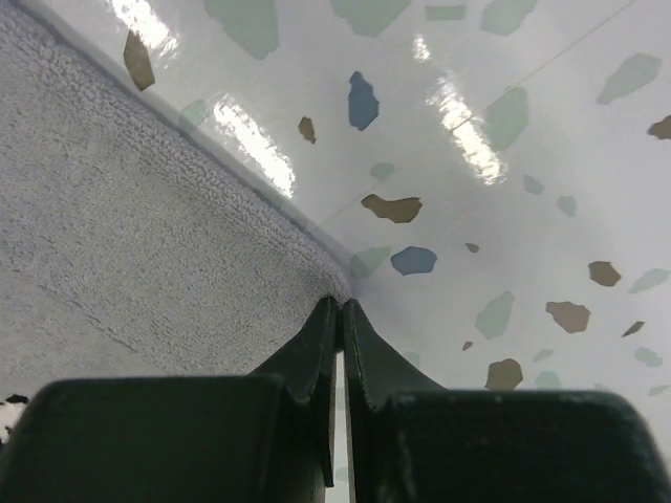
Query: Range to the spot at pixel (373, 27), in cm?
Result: 11
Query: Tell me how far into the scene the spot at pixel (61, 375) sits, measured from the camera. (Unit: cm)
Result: 18
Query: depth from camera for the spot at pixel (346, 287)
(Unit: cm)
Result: 15
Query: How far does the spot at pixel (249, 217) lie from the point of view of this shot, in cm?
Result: 14
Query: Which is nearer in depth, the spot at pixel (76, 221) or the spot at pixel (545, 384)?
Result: spot at pixel (76, 221)
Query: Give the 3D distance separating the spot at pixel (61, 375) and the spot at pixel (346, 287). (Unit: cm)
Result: 13
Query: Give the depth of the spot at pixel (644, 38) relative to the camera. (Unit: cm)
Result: 11
